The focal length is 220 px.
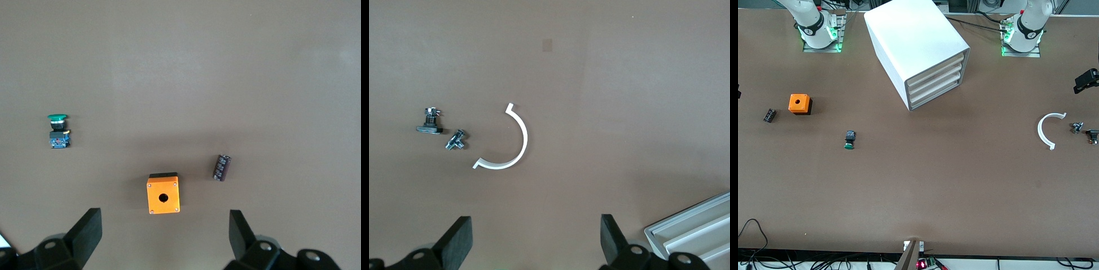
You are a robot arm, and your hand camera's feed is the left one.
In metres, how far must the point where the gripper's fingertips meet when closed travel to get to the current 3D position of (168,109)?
0.386

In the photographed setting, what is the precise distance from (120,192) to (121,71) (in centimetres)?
30.2

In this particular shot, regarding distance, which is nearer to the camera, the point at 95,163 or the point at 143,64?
the point at 143,64

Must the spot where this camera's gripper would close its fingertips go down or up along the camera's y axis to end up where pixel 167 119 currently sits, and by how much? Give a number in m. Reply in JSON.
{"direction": "up", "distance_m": 0.101}

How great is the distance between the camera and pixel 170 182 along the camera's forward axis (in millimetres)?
506

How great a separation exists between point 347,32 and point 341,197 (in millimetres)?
423

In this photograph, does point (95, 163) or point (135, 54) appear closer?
point (135, 54)

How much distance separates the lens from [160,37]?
0.498 m

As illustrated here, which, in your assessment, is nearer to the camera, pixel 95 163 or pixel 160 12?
pixel 160 12

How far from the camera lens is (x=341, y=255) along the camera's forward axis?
623 millimetres

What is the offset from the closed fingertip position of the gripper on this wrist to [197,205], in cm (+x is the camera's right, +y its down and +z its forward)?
(5.1, 12.6, 41.4)

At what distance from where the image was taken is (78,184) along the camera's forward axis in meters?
0.555

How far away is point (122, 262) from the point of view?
1.971 ft

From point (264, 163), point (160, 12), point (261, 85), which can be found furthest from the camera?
point (264, 163)

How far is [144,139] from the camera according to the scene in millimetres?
540

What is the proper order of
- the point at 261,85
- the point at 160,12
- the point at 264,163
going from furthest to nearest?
1. the point at 264,163
2. the point at 261,85
3. the point at 160,12

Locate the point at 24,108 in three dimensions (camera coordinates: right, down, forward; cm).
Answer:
(-37.6, -6.6, 51.6)

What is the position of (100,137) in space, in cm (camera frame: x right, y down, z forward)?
(-20.0, 0.5, 53.6)

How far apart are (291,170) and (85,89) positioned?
558 mm

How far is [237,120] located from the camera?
540mm

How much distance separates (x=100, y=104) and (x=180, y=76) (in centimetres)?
20.3

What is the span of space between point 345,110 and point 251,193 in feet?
1.045

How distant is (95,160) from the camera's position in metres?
0.546

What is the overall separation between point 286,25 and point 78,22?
47.8 cm

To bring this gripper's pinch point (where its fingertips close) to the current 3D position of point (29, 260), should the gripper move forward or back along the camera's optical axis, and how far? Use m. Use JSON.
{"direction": "back", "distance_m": 0.061}

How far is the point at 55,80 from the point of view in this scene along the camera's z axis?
50.7 centimetres

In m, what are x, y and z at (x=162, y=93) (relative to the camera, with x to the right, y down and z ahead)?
(-0.046, -0.102, 0.521)
